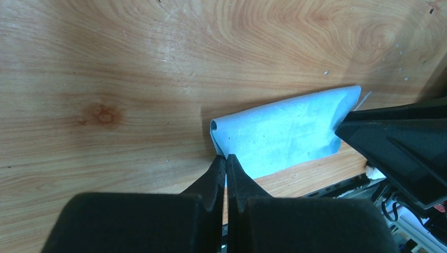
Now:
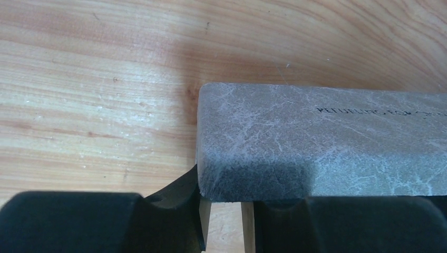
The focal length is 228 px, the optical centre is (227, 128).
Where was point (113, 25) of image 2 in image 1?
out of view
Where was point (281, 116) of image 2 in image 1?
moved
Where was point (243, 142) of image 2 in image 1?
moved
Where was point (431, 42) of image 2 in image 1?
out of view
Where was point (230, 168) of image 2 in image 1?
moved
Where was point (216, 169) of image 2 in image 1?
moved
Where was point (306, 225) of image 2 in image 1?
on the gripper
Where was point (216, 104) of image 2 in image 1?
moved
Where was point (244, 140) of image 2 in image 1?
moved
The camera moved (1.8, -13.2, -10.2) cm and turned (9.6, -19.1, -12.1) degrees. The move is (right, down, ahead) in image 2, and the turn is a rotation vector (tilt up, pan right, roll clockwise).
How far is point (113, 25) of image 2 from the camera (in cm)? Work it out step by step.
In image 1: out of view, so can't triangulate
Estimated depth: about 11.7 cm
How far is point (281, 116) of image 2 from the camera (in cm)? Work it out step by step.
In image 1: it moved, so can't triangulate
Estimated depth: about 9.3 cm
